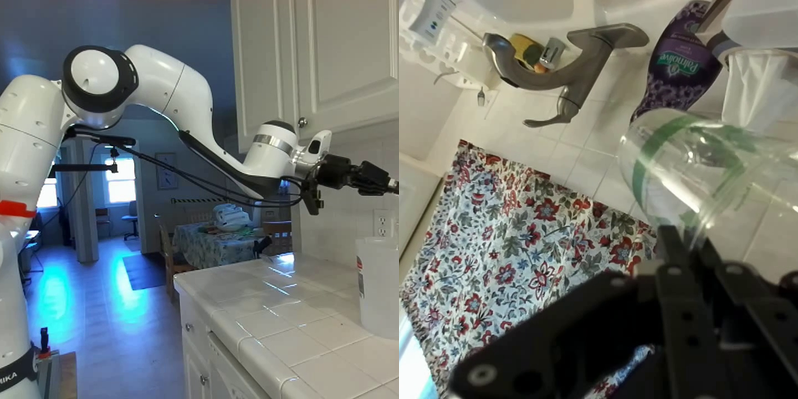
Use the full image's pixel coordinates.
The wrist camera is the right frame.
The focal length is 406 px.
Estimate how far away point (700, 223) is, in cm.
15.5
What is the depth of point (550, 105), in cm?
115.6
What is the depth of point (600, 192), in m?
0.835
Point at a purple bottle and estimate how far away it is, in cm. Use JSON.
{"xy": [680, 69], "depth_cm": 58.3}
